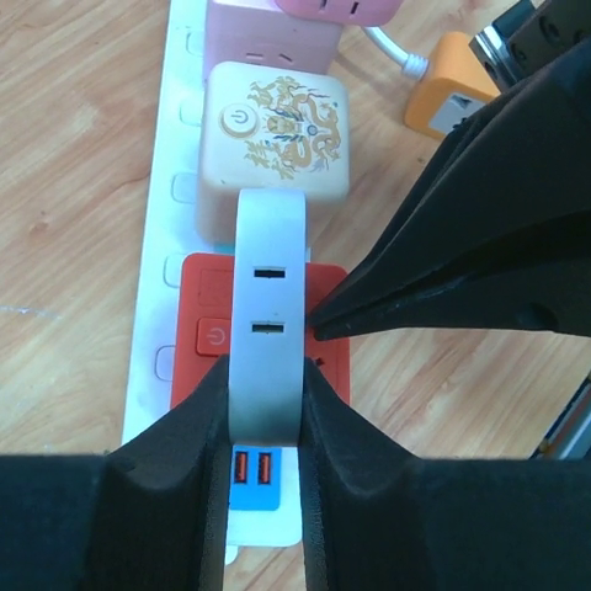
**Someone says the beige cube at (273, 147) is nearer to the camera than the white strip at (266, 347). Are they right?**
No

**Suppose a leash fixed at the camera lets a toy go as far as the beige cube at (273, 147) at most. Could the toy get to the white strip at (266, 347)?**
Yes

